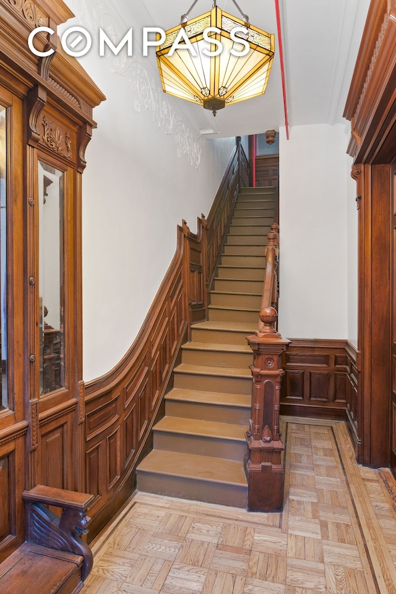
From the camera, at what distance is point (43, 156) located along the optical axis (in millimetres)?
1538

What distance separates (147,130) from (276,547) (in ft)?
9.99

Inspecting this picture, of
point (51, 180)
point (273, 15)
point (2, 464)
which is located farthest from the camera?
point (273, 15)

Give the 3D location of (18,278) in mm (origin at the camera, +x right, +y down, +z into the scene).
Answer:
(-698, -73, 1411)

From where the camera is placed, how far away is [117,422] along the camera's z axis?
2.45 m

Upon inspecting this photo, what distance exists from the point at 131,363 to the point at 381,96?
228cm

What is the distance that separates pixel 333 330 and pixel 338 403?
834 millimetres

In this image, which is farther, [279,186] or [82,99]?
[279,186]

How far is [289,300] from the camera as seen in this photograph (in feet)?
14.7

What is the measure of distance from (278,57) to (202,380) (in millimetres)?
2870

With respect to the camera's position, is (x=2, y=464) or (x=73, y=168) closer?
(x=2, y=464)

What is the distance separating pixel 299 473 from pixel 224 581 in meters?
1.27

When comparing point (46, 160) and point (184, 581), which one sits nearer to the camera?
point (46, 160)

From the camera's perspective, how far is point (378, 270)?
9.99 ft

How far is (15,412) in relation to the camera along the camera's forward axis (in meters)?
1.41

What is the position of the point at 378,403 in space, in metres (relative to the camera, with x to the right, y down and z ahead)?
(1.52, 0.89, 3.05)

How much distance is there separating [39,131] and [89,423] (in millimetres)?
1541

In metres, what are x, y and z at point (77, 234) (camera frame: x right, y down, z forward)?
(-0.59, -0.31, 1.79)

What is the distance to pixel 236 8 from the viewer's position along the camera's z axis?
2.61 metres

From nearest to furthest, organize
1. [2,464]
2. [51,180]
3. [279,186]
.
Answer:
[2,464] < [51,180] < [279,186]

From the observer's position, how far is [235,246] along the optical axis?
5.66 metres

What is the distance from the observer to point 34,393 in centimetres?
148

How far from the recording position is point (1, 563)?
4.34 feet
